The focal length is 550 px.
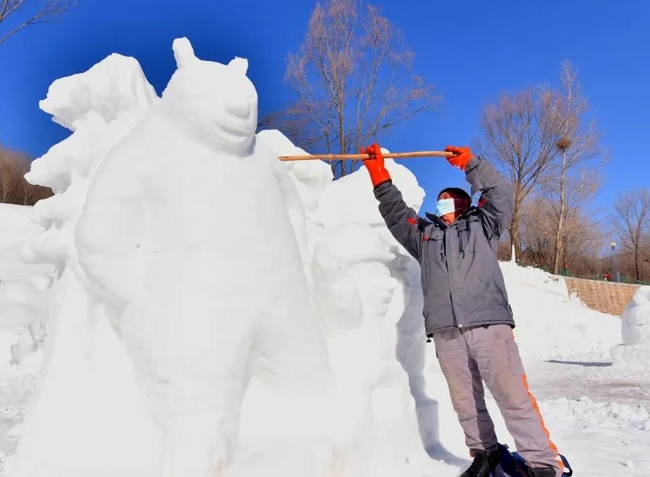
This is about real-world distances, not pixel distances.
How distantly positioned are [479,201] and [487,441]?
1112 mm

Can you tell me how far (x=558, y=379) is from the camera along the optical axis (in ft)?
21.7

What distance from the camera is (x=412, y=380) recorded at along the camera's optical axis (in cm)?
309

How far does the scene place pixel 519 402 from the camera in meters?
2.31

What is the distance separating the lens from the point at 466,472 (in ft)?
8.01

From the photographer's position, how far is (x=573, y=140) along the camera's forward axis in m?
19.8

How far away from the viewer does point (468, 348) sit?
8.05ft

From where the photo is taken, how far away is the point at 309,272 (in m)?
2.35

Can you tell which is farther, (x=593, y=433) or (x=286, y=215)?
(x=593, y=433)

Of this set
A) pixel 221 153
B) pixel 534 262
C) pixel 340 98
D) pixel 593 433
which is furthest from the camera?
pixel 534 262

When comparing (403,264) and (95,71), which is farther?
(403,264)

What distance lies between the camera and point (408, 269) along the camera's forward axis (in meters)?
3.15

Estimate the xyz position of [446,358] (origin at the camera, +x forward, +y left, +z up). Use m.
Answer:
(2.51, -0.55, -0.55)

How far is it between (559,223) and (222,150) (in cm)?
2036

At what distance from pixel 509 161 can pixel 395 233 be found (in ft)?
60.4

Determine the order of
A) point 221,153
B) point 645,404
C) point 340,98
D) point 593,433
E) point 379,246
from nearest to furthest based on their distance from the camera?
1. point 221,153
2. point 379,246
3. point 593,433
4. point 645,404
5. point 340,98

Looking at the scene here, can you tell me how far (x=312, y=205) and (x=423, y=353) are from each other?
3.72ft

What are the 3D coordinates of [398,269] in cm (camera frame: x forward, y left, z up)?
(312, -41, -17)

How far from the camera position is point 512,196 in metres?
2.60

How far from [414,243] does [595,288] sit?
17.9m

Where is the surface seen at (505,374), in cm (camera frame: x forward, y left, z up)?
(234, -76, -58)

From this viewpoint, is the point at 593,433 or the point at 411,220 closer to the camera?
the point at 411,220

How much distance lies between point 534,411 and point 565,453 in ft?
3.12
